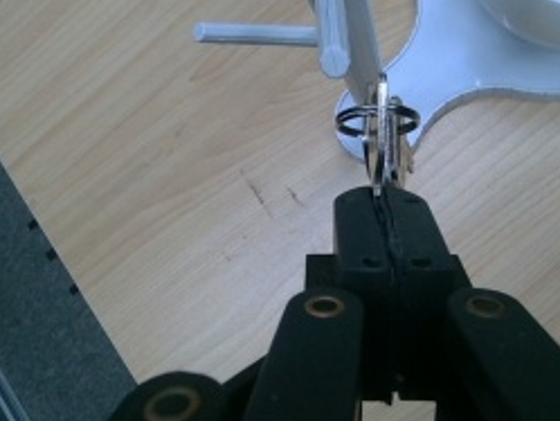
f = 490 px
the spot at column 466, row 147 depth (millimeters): 307
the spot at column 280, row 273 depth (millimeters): 334
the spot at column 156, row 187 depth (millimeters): 365
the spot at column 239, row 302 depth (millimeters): 340
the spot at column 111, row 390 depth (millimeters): 1100
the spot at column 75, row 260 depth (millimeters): 379
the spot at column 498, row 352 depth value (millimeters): 62
